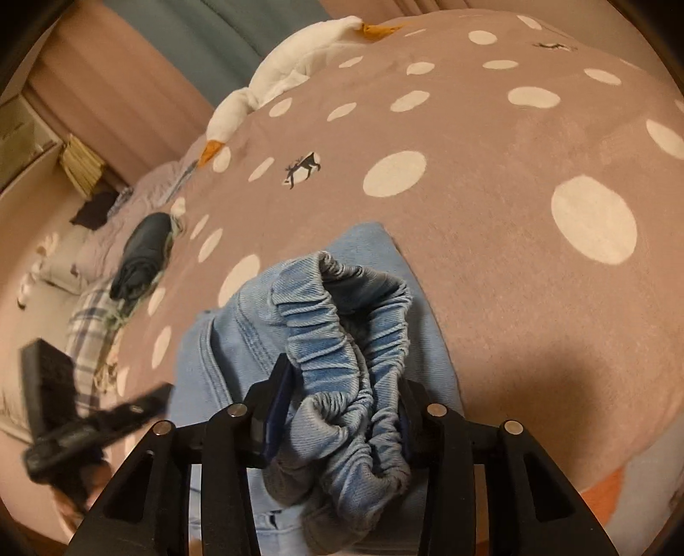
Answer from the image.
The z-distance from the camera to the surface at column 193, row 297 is 0.337 m.
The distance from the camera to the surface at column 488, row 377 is 0.105 m.
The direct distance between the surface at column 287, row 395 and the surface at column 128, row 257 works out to 0.655 m.
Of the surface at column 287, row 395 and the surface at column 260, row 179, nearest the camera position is the surface at column 287, row 395.
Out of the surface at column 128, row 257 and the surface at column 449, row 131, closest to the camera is the surface at column 449, row 131.
